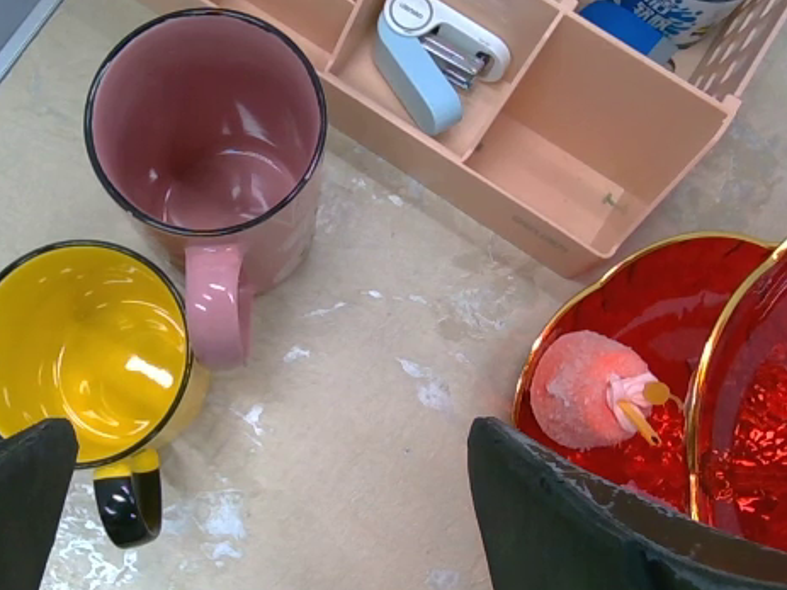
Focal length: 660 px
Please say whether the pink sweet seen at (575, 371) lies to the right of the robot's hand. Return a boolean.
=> True
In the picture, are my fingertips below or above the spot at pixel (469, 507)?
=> Above
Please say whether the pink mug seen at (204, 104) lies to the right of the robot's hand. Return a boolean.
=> False
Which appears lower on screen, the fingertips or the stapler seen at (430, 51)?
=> The fingertips
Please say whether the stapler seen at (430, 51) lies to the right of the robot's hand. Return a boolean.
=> True
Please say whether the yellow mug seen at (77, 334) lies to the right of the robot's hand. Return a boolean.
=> False
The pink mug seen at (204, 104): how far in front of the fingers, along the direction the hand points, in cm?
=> 18.5 centimetres
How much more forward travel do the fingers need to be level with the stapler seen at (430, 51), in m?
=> 0.229 metres
